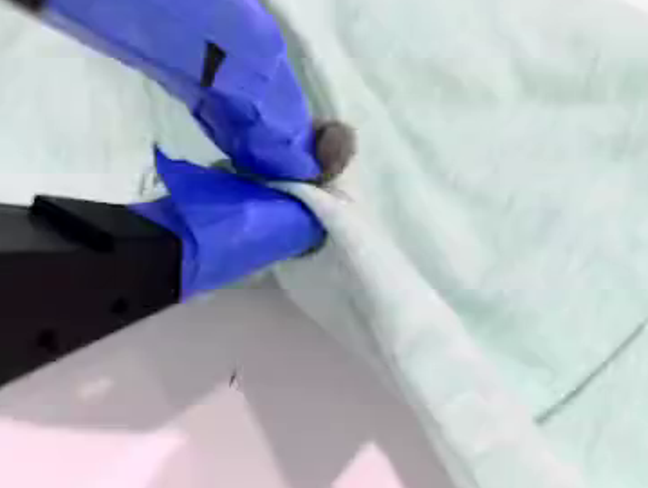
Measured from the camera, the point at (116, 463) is 187 mm away.
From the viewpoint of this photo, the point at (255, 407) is 182 mm away.
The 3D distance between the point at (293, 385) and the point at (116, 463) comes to 44 mm.
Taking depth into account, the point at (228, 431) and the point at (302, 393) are 19 mm apart.
